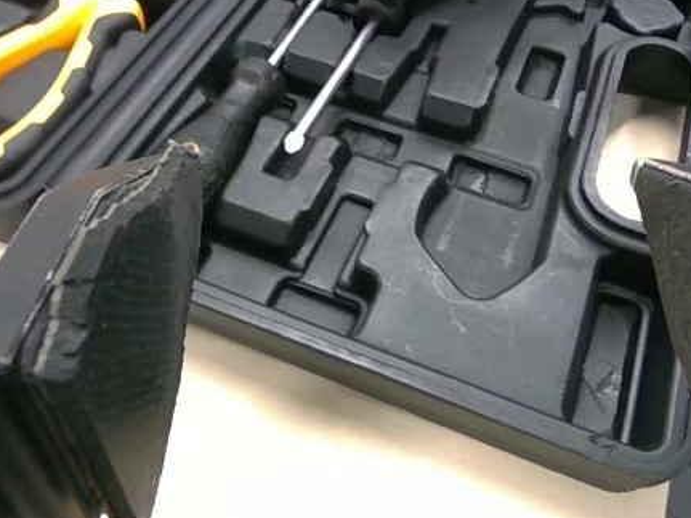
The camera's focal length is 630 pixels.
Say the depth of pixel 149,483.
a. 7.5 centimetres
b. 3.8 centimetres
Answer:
a
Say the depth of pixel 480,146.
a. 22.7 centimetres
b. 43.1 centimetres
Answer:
a
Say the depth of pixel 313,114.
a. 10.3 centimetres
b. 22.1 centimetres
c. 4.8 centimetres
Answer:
b
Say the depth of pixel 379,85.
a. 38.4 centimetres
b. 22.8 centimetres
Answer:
b
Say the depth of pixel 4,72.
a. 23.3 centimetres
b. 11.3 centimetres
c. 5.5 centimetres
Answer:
a
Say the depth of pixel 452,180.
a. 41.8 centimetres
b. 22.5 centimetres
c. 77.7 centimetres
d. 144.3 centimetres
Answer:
b
